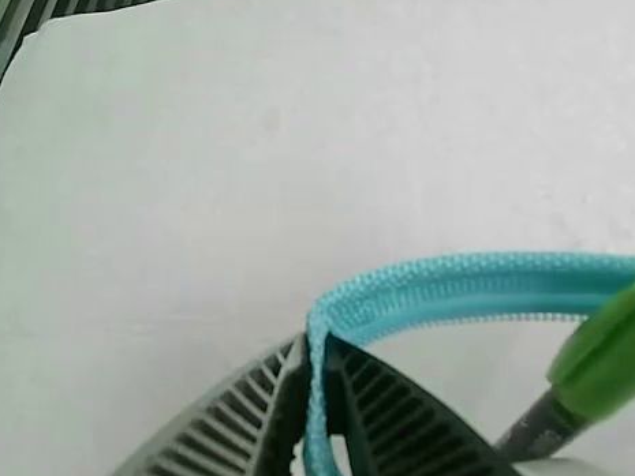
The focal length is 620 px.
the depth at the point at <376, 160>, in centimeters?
34.6 centimeters
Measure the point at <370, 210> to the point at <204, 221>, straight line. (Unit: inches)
4.1 inches
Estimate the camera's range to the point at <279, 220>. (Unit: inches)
14.0 inches
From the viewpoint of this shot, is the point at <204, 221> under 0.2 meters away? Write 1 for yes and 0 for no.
0
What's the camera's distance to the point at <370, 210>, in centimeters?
33.6 centimeters
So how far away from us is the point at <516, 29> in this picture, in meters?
0.339 meters
